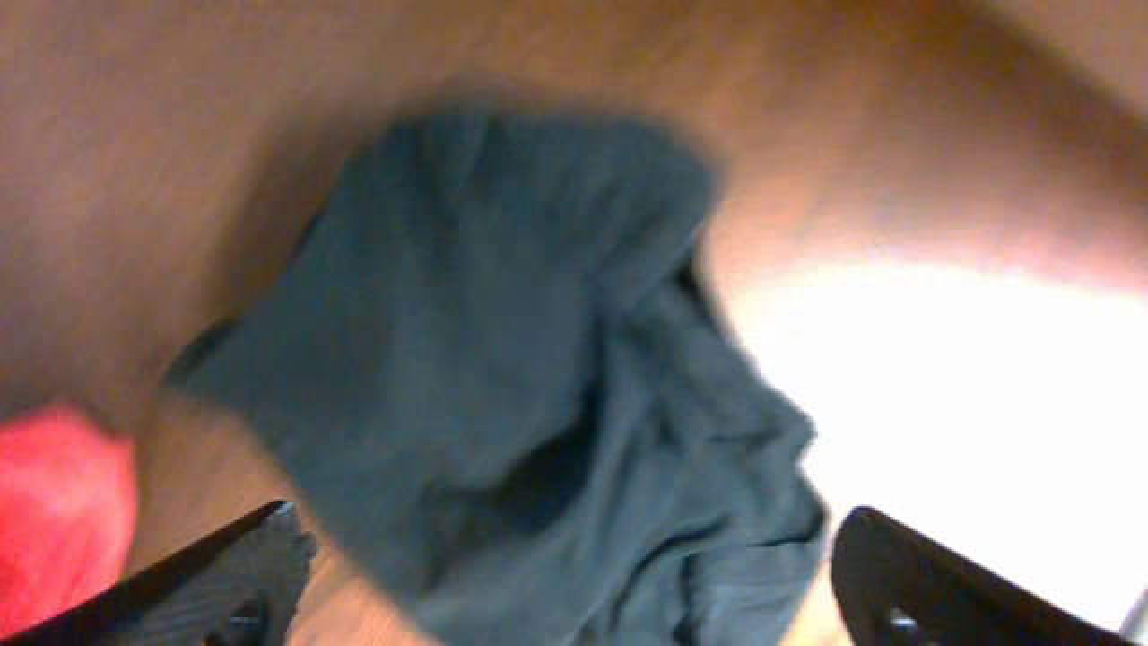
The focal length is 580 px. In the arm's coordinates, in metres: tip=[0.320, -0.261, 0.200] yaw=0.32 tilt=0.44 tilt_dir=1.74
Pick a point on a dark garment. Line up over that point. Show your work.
Dark garment: pixel (531, 438)
Where the gripper would land: (544, 405)
Offset right in the picture ≈ -0.006 m
Offset up in the picture ≈ -0.014 m
Picture right, in the arm's axes = (cos(yaw), sin(yaw)) = (cos(0.32), sin(0.32)) = (0.949, 0.315)
Picture up, in the arm's axes = (-sin(yaw), cos(yaw)) = (-0.315, 0.949)
Move = offset right × picture right + offset up × picture up = -0.006 × (0.949, 0.315) + (-0.014) × (-0.315, 0.949) = (-0.001, -0.015) m
New position = tip + move = (0.320, -0.261) + (-0.001, -0.015) = (0.319, -0.276) m
Distance to move = √((-0.001)² + (-0.015)²) = 0.015 m
Lined up already (within 0.02 m)? 0.015 < 0.02, so yes
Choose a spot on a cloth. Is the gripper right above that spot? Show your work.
Cloth: pixel (65, 465)
Where the gripper would land: (544, 405)
Offset right in the picture ≈ -0.221 m
Offset up in the picture ≈ -0.032 m
Picture right, in the arm's axes = (cos(yaw), sin(yaw)) = (cos(0.32), sin(0.32)) = (0.949, 0.315)
Picture up, in the arm's axes = (-sin(yaw), cos(yaw)) = (-0.315, 0.949)
Move = offset right × picture right + offset up × picture up = -0.221 × (0.949, 0.315) + (-0.032) × (-0.315, 0.949) = (-0.200, -0.100) m
New position = tip + move = (0.320, -0.261) + (-0.200, -0.100) = (0.120, -0.361) m
Distance to move = √((-0.200)² + (-0.100)²) = 0.224 m
Lined up (within 0.02 m)? 0.224 ≥ 0.02, so no
